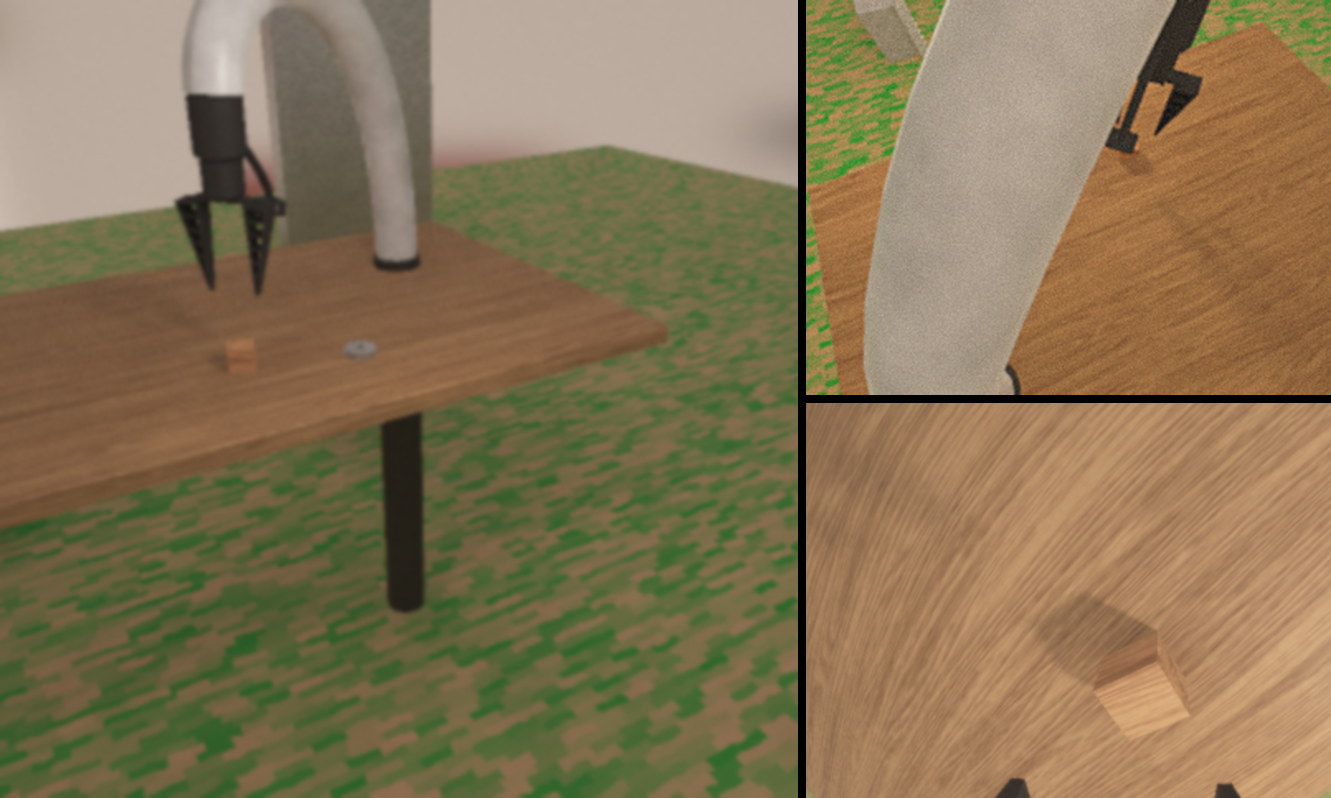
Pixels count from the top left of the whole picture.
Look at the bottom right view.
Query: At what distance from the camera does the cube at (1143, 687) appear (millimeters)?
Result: Maybe 170 millimeters.
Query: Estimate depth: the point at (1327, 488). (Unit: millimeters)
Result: 148 millimeters or so.
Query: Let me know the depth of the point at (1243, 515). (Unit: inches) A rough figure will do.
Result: It's about 7 inches away.
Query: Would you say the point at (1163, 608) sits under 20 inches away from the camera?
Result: yes
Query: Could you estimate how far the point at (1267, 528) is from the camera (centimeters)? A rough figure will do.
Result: The depth is 16 centimeters.
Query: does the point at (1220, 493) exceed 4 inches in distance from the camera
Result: yes
